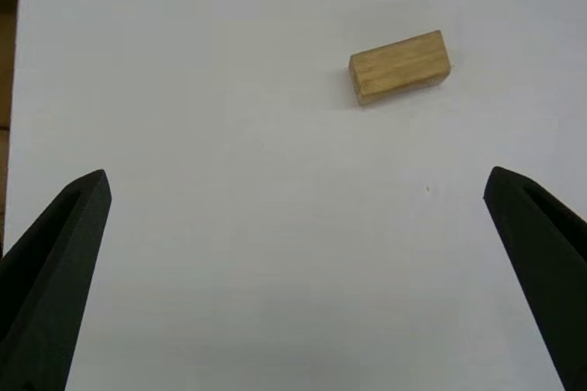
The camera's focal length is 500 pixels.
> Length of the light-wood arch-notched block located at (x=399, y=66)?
Maybe 6.4 cm.
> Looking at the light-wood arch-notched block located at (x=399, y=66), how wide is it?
Roughly 3.2 cm.
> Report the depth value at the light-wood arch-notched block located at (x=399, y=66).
32.6 cm, roughly.
